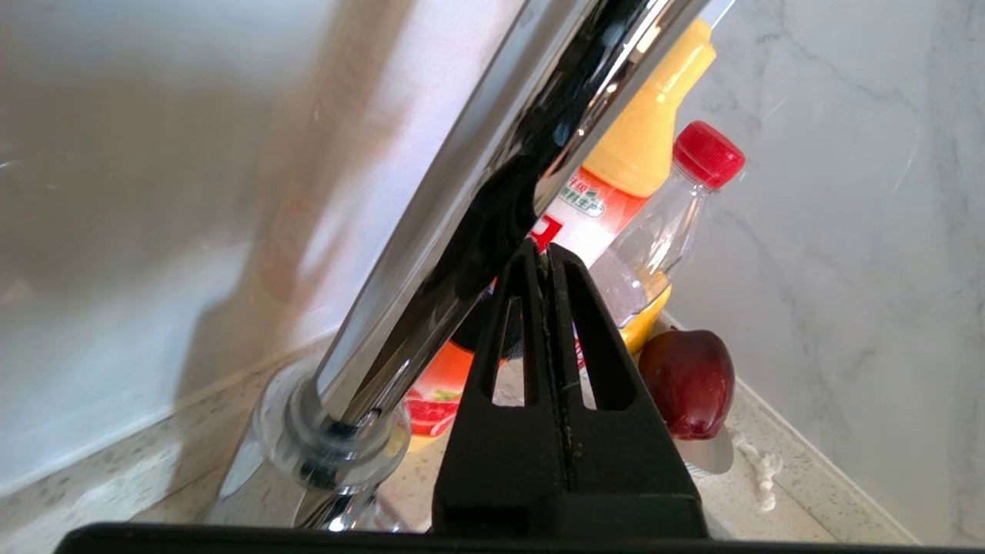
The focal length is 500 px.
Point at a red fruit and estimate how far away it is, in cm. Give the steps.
Location: (686, 360)
Edges: (668, 332), (718, 431)
Apparent size = √((718 − 668)² + (431 − 332)²) = 111 px
Actual size ≈ 8.1 cm
Depth = focal length × actual size ÷ apparent size = 500 × 8.1 ÷ 111 = 36.5 cm
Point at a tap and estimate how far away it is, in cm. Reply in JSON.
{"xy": [312, 485], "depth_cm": 12.9}
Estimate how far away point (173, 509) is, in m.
0.193
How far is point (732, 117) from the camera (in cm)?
38.8
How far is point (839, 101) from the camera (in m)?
0.351
